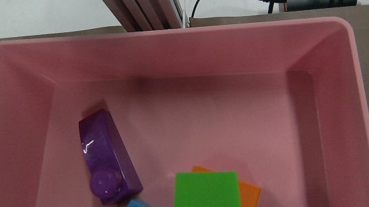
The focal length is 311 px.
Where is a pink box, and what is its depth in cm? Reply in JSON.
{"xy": [166, 59], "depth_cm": 31.7}
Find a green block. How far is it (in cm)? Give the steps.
Pixel: (206, 200)
Opposite edges: (174, 199), (239, 199)
Size in the image = 239 - 174 = 65 px
Real size ~ 3.2 cm
Depth = focal length * real size / size in the image = 311 * 3.2 / 65 = 15.3 cm
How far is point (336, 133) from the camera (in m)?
0.268
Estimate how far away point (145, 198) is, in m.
0.319
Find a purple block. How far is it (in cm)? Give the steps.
Pixel: (107, 155)
Opposite edges: (85, 117), (121, 200)
Size in the image = sqrt((121 - 85)**2 + (200 - 117)**2) = 90 px
Real size ~ 9.6 cm
Depth = focal length * real size / size in the image = 311 * 9.6 / 90 = 33.2 cm
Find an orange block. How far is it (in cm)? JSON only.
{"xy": [252, 195], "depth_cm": 27.1}
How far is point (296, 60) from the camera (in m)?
0.309
